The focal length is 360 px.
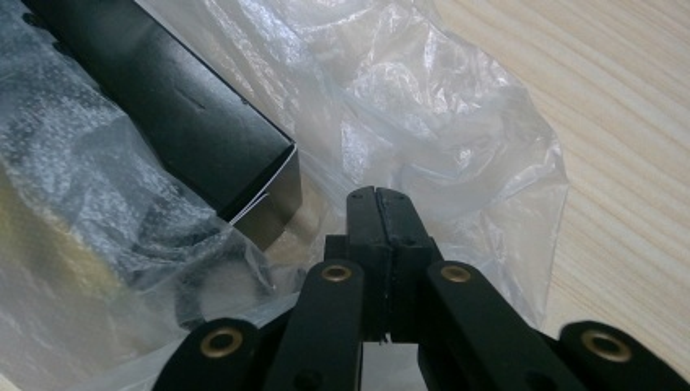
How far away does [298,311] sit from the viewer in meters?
0.061

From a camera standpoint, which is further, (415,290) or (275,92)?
(275,92)

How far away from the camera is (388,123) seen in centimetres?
13.8

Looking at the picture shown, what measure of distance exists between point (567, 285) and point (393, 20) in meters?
0.132

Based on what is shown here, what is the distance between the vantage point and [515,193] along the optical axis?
5.22 inches

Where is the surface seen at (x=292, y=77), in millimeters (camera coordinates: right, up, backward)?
(-21, 47, -141)

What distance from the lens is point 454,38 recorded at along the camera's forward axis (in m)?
0.160

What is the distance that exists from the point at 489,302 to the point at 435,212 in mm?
66

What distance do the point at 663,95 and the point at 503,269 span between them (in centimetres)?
12.9

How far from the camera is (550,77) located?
16.3 centimetres

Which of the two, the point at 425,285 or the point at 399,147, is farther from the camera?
the point at 399,147

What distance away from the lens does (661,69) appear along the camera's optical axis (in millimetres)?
170

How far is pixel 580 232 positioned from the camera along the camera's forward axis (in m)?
0.145

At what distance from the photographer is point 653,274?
5.63 inches

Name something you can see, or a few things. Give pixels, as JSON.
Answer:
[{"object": "film", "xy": [422, 105]}, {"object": "black box", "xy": [179, 105]}]

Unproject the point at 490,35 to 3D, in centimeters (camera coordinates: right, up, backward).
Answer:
(7.0, 7.6, -16.7)

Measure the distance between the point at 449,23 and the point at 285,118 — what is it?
0.308ft

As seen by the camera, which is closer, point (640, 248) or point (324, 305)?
point (324, 305)
